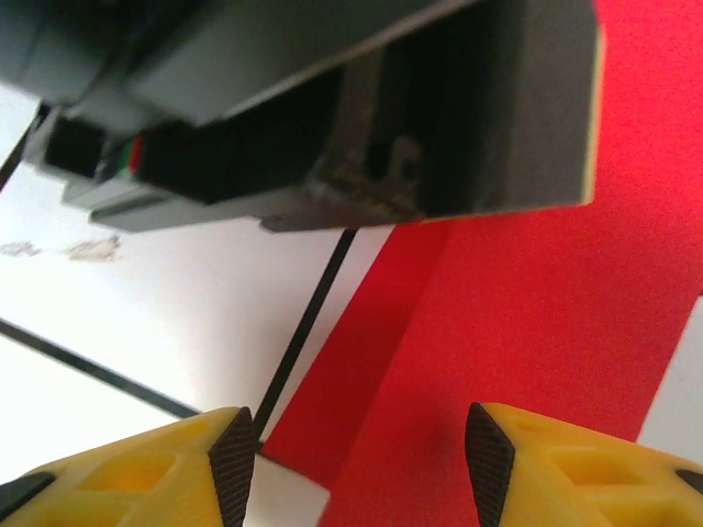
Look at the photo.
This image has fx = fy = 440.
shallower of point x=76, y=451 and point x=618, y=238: Point x=76, y=451
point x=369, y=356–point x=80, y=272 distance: 8.7 centimetres
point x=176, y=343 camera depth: 12.4 centimetres
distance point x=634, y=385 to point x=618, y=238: 4.7 centimetres
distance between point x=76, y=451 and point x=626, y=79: 21.0 centimetres
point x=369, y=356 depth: 12.8 centimetres
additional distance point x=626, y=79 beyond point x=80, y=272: 2.6 centimetres
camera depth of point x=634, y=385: 13.3 centimetres
